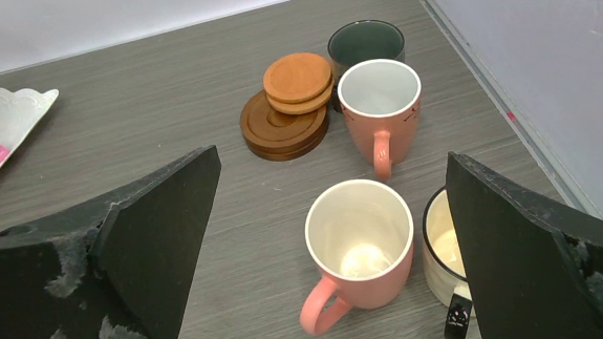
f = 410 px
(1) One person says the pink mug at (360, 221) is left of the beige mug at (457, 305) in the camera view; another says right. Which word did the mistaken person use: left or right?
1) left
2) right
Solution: 2
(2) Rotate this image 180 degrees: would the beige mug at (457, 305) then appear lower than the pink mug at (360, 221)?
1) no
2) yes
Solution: 1
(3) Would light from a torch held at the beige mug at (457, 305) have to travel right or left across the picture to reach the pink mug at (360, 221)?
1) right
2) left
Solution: 2
